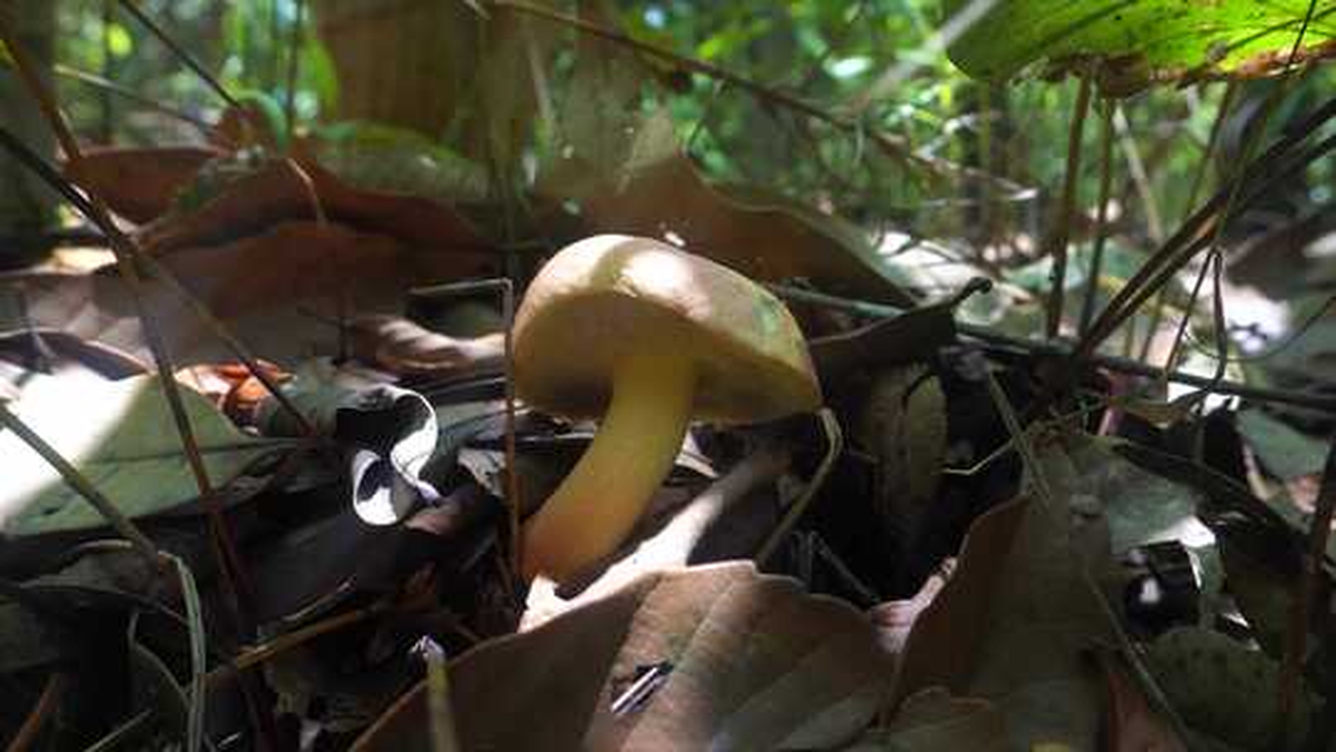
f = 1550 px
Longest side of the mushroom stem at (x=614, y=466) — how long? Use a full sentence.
The physical length of the mushroom stem at (x=614, y=466) comes to roughly 0.047m.
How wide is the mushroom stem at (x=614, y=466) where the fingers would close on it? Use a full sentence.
The mushroom stem at (x=614, y=466) measures 0.015m across.
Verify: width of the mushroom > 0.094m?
no
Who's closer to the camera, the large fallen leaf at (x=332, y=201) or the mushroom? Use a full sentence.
Comparing the large fallen leaf at (x=332, y=201) with the mushroom, the nearer to the camera is the mushroom.
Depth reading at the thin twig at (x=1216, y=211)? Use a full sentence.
The depth at the thin twig at (x=1216, y=211) is 0.326m.
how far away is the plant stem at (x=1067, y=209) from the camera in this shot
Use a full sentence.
Seen from the camera, the plant stem at (x=1067, y=209) lies at a depth of 0.339m.
